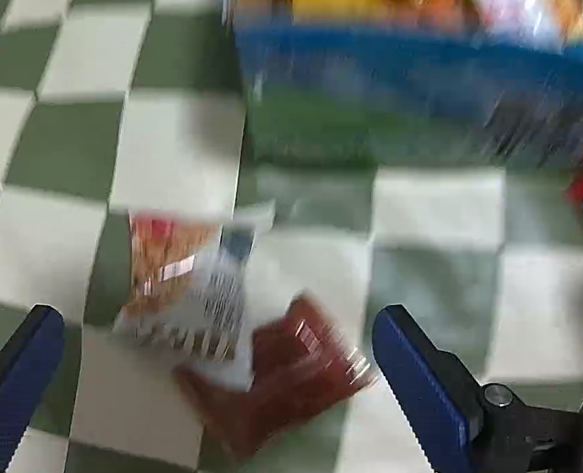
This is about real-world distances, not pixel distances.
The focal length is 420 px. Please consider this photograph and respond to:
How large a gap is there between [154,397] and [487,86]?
0.692ft

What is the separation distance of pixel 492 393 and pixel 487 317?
0.141 metres

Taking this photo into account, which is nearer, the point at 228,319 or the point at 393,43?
the point at 393,43

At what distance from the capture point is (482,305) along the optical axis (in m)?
0.206

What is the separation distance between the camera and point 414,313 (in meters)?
0.209

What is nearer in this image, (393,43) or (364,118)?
(393,43)

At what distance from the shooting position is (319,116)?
0.522 feet

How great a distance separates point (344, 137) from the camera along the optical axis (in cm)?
17.7

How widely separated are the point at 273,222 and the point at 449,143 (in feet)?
0.323

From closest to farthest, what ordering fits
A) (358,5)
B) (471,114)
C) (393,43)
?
(393,43) → (471,114) → (358,5)

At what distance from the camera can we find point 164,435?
0.199 metres

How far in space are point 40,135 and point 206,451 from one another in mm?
218

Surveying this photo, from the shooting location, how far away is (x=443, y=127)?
0.162 m

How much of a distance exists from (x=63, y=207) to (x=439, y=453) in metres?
0.228

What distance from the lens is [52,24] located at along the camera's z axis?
247mm

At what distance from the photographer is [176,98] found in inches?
9.09

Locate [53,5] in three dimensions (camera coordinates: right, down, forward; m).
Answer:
(-0.184, -0.183, 0.252)

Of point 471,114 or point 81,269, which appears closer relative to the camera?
point 471,114

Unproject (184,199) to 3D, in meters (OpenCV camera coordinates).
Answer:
(-0.058, -0.020, 0.220)

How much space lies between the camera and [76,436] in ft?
0.645

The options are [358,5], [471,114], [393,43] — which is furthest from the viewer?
[358,5]

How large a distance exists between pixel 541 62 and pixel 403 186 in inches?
4.36

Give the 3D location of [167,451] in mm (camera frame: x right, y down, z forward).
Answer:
(-61, 119, 197)
